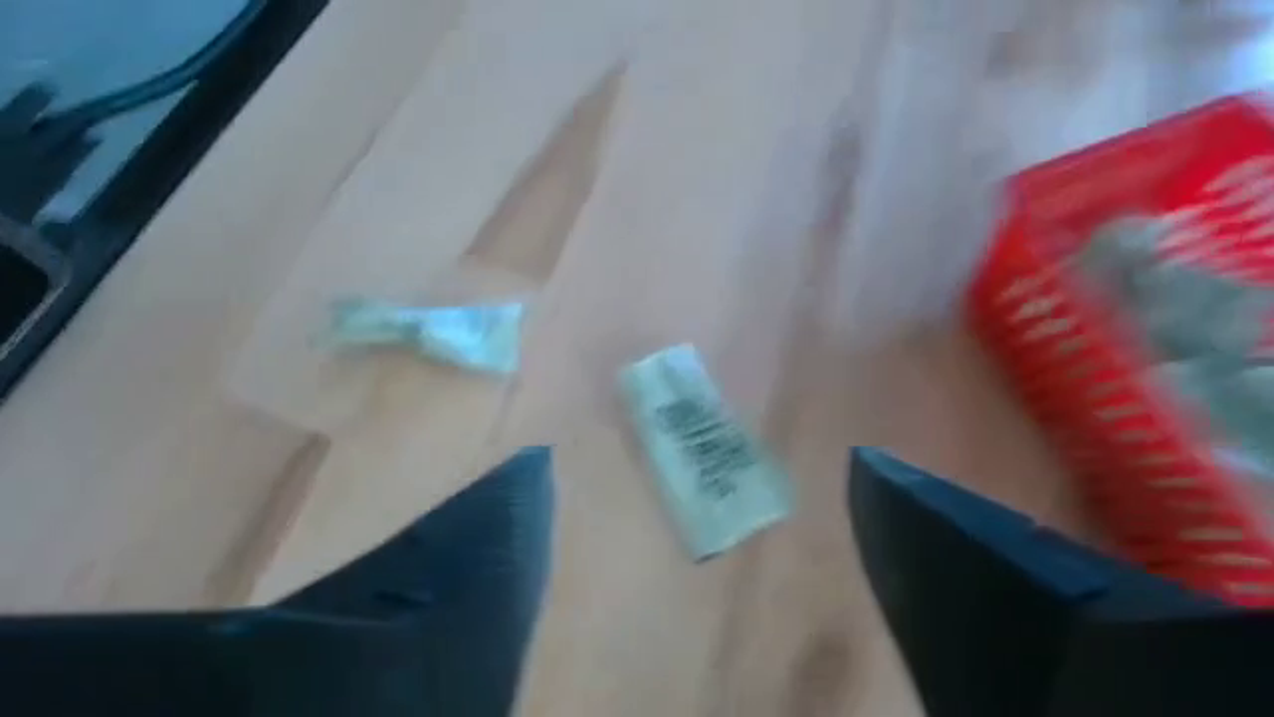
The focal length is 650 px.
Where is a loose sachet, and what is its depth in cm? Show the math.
Location: (699, 475)
Endpoints: (651, 353), (748, 536)
Span in the image = √((748 - 651)² + (536 - 353)²) = 207 px
Actual span ≈ 6.5 cm
Depth = focal length × actual span / span in the image = 650 × 6.5 / 207 = 20.4 cm
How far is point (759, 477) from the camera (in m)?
0.200
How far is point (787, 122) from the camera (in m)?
0.263
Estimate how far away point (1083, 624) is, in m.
0.057
